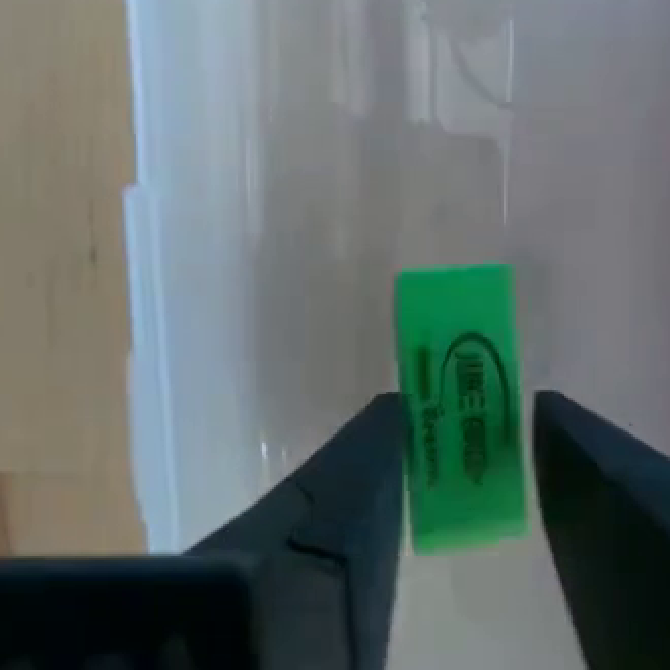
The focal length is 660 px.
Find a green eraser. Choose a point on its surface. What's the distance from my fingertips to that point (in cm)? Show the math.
Where the fingertips would meet: pixel (474, 420), depth ≈ 10.9 cm
Green eraser: pixel (457, 362), depth ≈ 10.5 cm
Forward = object depth - fingertip depth = 10.5 - 10.9 = -0.4 cm
Right of the fingertips ≈ -0.3 cm
Down from the fingertips ≈ -1.0 cm
Straight-line distance = √(forward² + right² + down²) = √((-0.4)² + (-0.3)² + (-1.0)²) = 1.1 cm
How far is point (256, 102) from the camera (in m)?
0.119
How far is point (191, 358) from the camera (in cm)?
12.7
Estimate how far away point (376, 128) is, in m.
0.120
